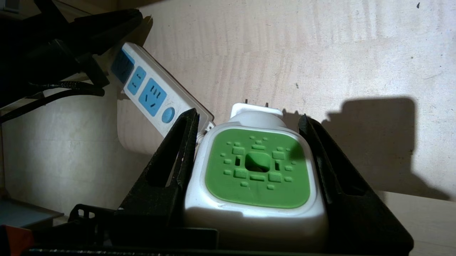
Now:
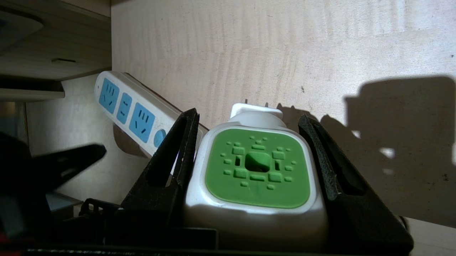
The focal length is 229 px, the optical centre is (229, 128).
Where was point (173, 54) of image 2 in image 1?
[179, 57]
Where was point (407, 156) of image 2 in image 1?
[382, 137]
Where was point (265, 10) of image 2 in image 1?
[264, 20]
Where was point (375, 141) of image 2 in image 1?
[357, 126]
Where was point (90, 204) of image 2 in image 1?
[80, 210]
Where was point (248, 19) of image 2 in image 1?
[249, 27]
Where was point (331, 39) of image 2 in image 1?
[320, 44]
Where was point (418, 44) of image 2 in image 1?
[387, 49]
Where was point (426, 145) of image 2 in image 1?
[396, 127]
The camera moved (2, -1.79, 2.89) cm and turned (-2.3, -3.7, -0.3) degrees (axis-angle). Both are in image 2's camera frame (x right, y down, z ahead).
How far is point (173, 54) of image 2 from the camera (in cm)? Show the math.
Same point in image 1: (179, 57)
Lens distortion: small
With the camera's turn undone = (179, 57) rotated by (2.3, 3.7, 0.3) degrees = (194, 47)
Disparity in x = 194 - 173 = 21 px
Pixels from centre = 194 - 229 = -35 px
Depth = (focal length * move right - pixels from centre * move ahead) / disparity = (229 * 2 - (-35) * 2.89) / 21 = (458 - (-101.15)) / 21 = 559.15 / 21 = 26.6 cm
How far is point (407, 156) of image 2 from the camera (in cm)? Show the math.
Same point in image 1: (382, 137)
Lens distortion: small
With the camera's turn undone = (382, 137) rotated by (2.3, 3.7, 0.3) degrees = (404, 129)
Disparity in y = 129 - 156 = -27 px
Pixels from centre = 129 - 128 = 1 px
Depth = (focal length * move down - pixels from centre * move ahead) / disparity = (229 * (-1.79) - 1 * 2.89) / (-27) = (-409.91 - 2.89) / (-27) = -412.8 / (-27) = 15.3 cm
